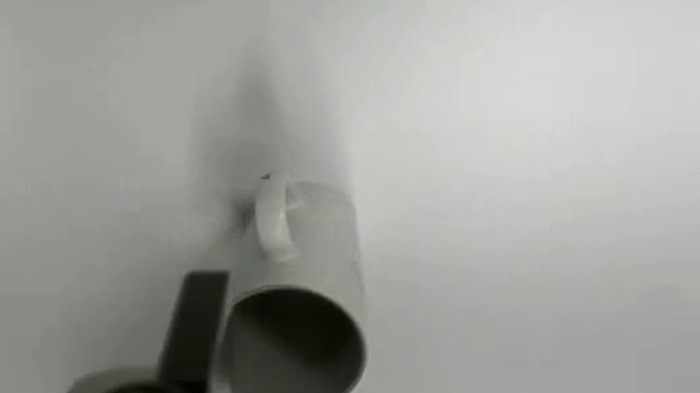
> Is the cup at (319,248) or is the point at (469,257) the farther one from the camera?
The point at (469,257)
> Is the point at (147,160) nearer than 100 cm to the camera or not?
Yep
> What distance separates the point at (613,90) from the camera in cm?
57.8 cm
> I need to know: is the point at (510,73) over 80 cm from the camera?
Nope
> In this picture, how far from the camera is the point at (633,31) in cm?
56.0 cm
